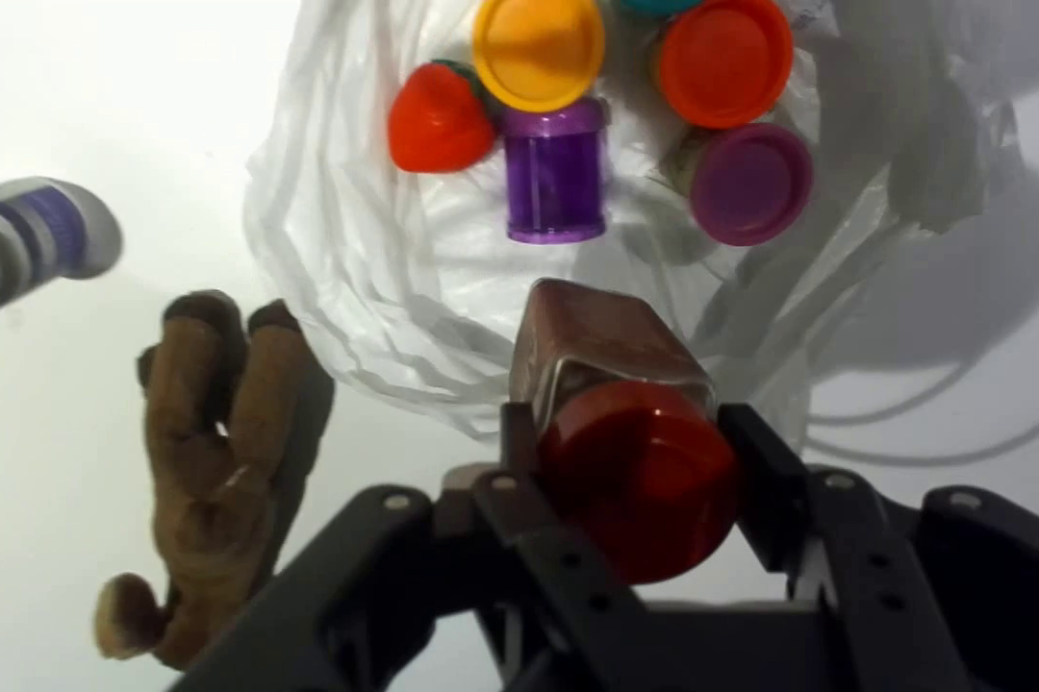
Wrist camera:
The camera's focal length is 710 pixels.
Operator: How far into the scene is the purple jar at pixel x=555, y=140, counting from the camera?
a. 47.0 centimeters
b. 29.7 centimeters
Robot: b.
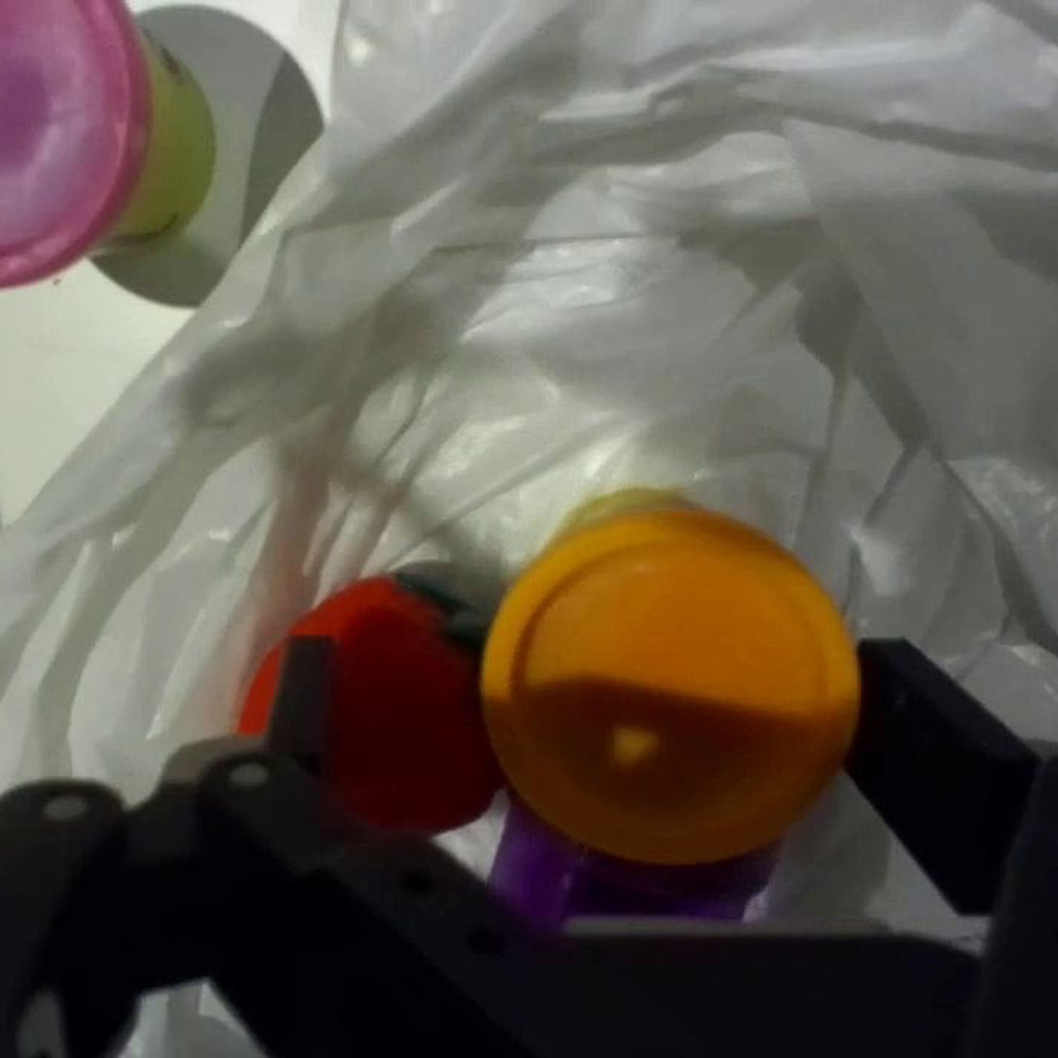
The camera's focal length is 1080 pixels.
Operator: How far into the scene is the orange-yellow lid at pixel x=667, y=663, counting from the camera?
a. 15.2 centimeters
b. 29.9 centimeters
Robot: a.
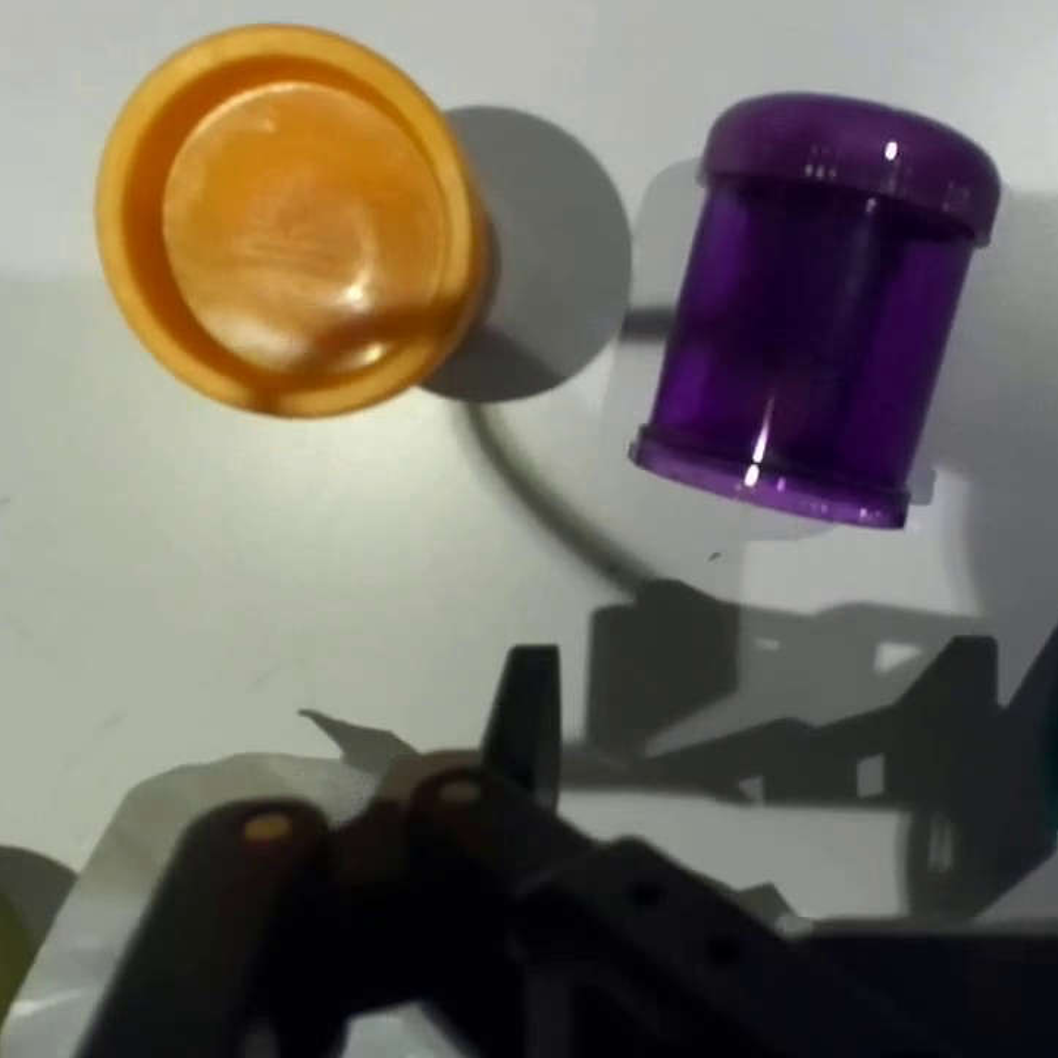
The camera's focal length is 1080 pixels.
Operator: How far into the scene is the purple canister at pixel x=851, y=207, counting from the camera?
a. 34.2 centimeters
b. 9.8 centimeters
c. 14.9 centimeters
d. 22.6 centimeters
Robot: c.
